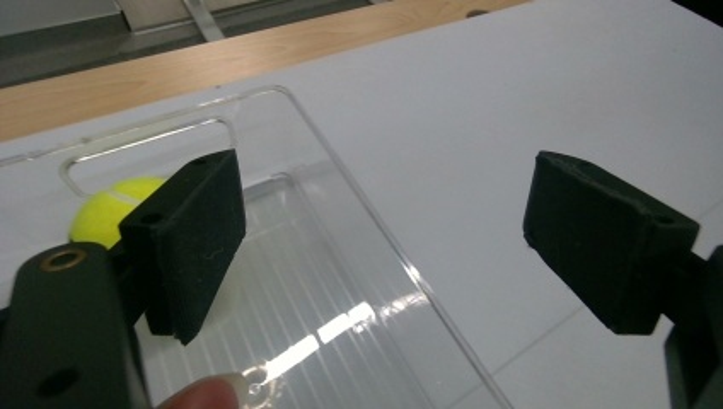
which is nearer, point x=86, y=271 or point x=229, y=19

point x=86, y=271

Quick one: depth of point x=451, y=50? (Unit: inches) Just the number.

15.0

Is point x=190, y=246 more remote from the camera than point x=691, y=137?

Nope

